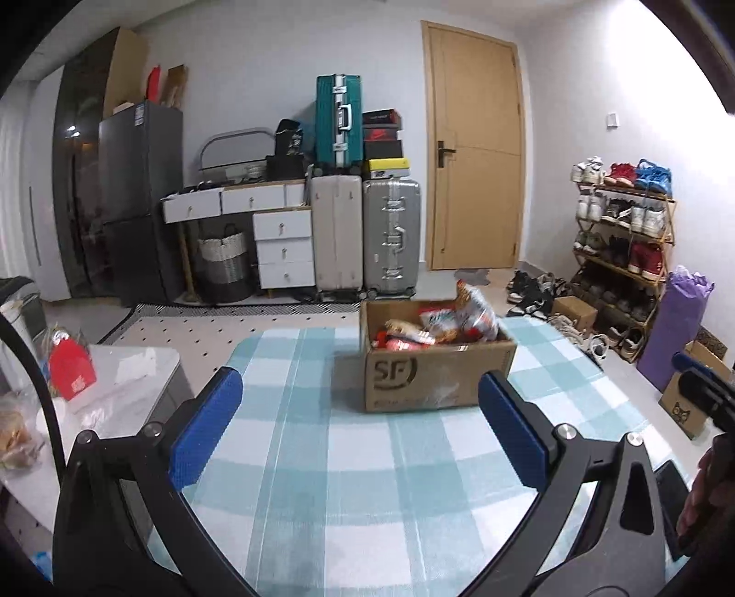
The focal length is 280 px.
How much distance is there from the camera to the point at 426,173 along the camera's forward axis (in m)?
2.554

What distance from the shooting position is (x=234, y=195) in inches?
73.94

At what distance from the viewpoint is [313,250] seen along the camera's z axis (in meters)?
2.108

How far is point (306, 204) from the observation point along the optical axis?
1988 millimetres

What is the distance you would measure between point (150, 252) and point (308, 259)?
1.308 metres

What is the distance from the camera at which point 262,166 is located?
203.3cm

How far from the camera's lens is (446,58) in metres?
2.098

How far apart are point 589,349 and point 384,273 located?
5.295ft

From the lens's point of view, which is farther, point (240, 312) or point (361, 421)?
point (240, 312)

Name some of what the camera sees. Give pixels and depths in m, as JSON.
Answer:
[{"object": "table", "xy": [322, 482], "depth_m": 0.333}, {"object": "open cardboard box", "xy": [437, 377], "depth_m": 0.416}]

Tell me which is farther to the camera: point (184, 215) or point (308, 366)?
point (184, 215)

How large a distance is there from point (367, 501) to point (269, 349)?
42.4 centimetres

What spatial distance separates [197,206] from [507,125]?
316.7cm

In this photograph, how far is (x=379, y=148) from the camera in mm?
2087

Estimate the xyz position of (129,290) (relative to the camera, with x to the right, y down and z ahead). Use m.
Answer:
(-2.058, -0.003, 1.892)

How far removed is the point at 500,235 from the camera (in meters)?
2.911

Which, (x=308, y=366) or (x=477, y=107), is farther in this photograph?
(x=477, y=107)

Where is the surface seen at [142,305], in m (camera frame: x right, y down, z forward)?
(-1.927, 0.122, 1.939)
